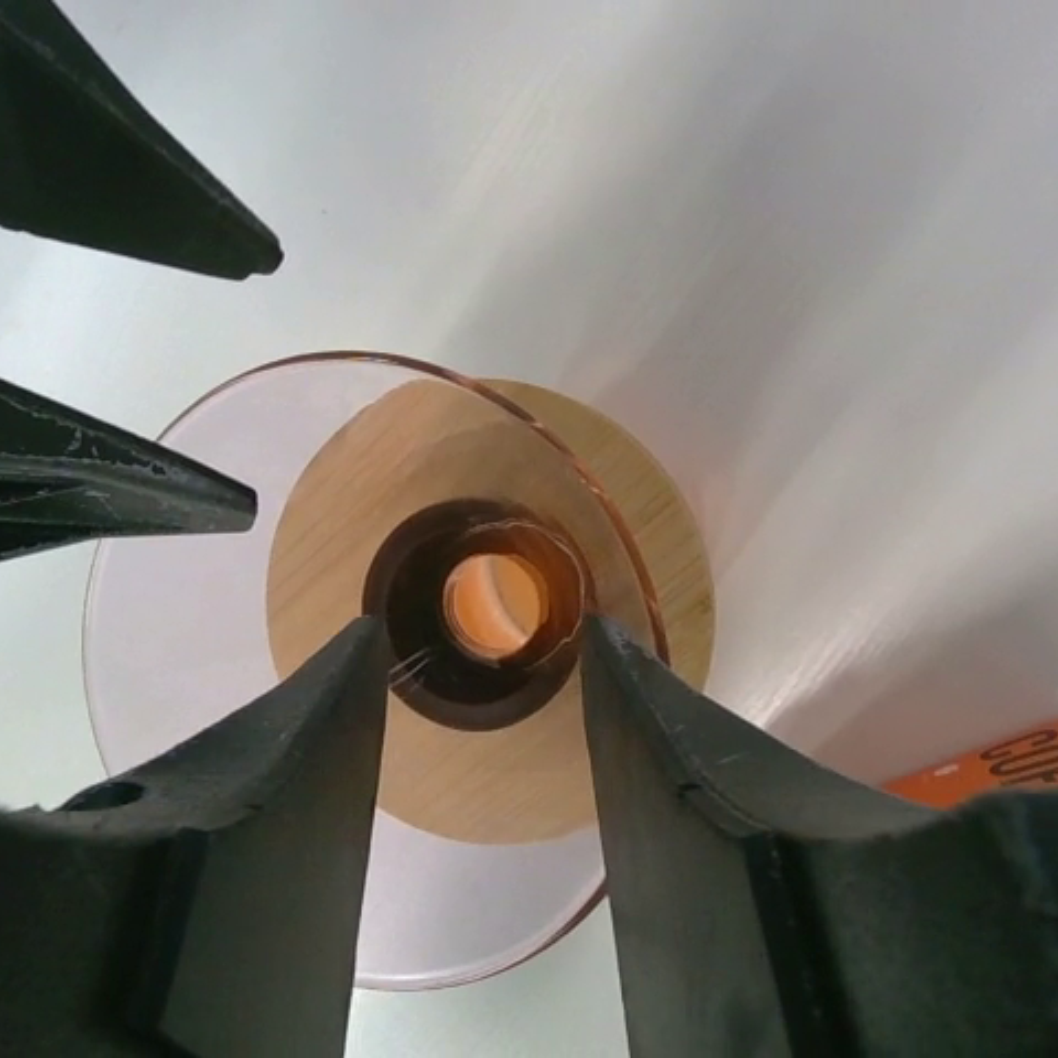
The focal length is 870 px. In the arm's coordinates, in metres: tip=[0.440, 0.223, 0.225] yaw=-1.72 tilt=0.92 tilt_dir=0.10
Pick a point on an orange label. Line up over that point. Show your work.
Orange label: at (1056, 754)
Where the gripper would land: (568, 601)
Offset right in the picture ≈ 0.133 m
Offset up in the picture ≈ -0.054 m
Picture right, in the arm's axes = (cos(yaw), sin(yaw)) = (cos(-1.72), sin(-1.72)) = (-0.149, -0.989)
Picture up, in the arm's axes = (-sin(yaw), cos(yaw)) = (0.989, -0.149)
Move = offset right × picture right + offset up × picture up = 0.133 × (-0.149, -0.989) + (-0.054) × (0.989, -0.149) = (-0.073, -0.123) m
Target = tip + move = (0.440, 0.223) + (-0.073, -0.123) = (0.367, 0.100) m
Length of the move = √((-0.073)² + (-0.123)²) = 0.143 m
Lined up before the move (within 0.02 m)? 0.143 ≥ 0.02, so no
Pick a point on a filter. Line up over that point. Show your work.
Filter: at (444, 505)
Where the gripper would land: (568, 601)
Offset right in the picture ≈ -0.032 m
Offset up in the picture ≈ 0.024 m
Picture right, in the arm's axes = (cos(yaw), sin(yaw)) = (cos(-1.72), sin(-1.72)) = (-0.149, -0.989)
Picture up, in the arm's axes = (-sin(yaw), cos(yaw)) = (0.989, -0.149)
Move = offset right × picture right + offset up × picture up = -0.032 × (-0.149, -0.989) + 0.024 × (0.989, -0.149) = (0.029, 0.028) m
Target = tip + move = (0.440, 0.223) + (0.029, 0.028) = (0.469, 0.251) m
Length of the move = √(0.029² + 0.028²) = 0.040 m
Lined up before the move (within 0.02 m)? 0.040 ≥ 0.02, so no
